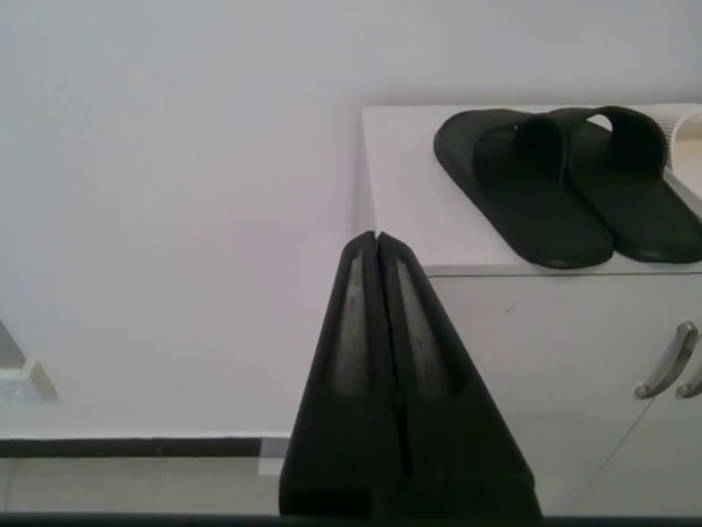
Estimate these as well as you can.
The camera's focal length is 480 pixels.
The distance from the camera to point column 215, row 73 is 44.3 cm.
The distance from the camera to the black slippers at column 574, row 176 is 33.1 cm.
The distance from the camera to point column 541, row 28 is 44.4 cm.
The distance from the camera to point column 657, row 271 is 28.7 cm.
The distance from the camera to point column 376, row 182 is 33.7 cm.
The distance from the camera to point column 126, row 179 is 50.0 cm.
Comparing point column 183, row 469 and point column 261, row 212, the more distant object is point column 183, row 469.
